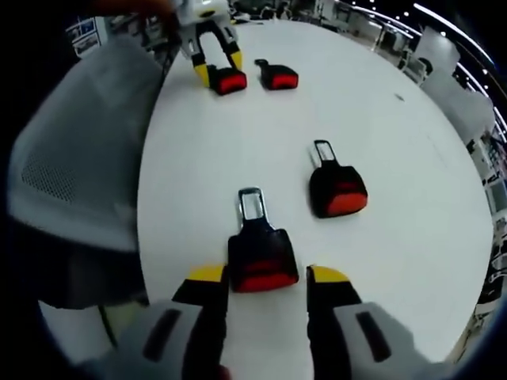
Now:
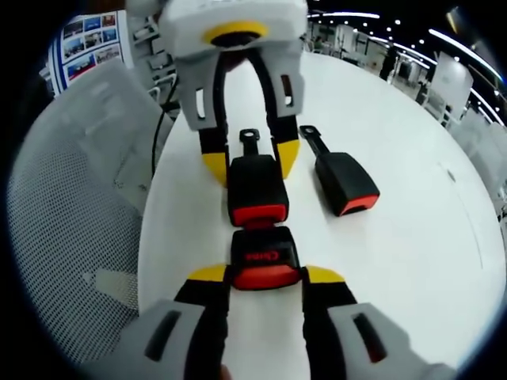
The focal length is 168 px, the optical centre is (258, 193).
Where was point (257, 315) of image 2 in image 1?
[222, 129]
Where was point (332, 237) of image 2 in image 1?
[270, 97]
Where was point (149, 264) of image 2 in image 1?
[156, 126]
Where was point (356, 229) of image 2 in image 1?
[288, 96]
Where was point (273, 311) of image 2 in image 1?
[232, 127]
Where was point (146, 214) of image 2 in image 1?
[155, 108]
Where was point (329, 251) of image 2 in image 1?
[267, 102]
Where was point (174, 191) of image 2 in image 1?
[174, 95]
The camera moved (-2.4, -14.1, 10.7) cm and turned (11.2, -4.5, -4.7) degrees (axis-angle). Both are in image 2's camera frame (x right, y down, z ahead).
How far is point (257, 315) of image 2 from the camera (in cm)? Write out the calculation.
Same point in image 1: (222, 129)
Lens distortion: too large to triangulate
Estimated depth ≈ 10.8 cm
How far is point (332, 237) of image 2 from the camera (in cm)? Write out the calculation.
Same point in image 1: (270, 97)
Lens distortion: too large to triangulate
Estimated depth ≈ 14.6 cm
